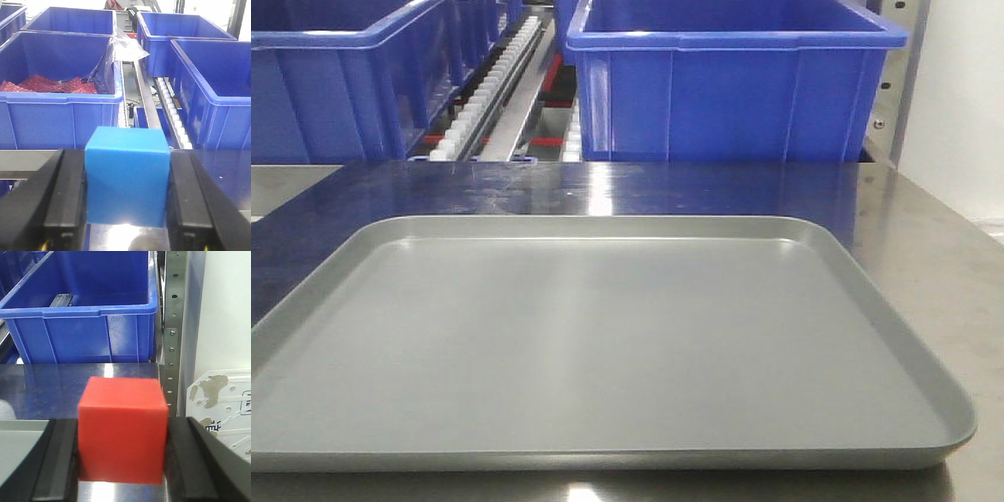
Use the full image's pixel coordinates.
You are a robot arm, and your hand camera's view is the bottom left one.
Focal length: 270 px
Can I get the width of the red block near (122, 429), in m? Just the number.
0.032

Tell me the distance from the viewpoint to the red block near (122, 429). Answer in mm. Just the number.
97

